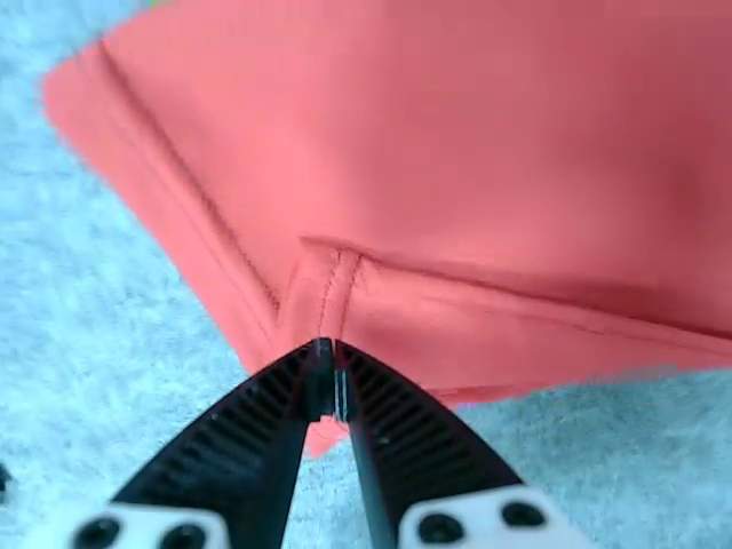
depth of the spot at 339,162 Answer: roughly 13.4 centimetres
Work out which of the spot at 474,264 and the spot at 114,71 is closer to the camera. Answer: the spot at 114,71
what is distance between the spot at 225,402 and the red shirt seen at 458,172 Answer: roughly 8.0 centimetres
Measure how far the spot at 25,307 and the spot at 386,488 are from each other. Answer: roughly 13.0 centimetres
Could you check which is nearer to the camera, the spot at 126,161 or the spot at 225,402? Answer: the spot at 225,402
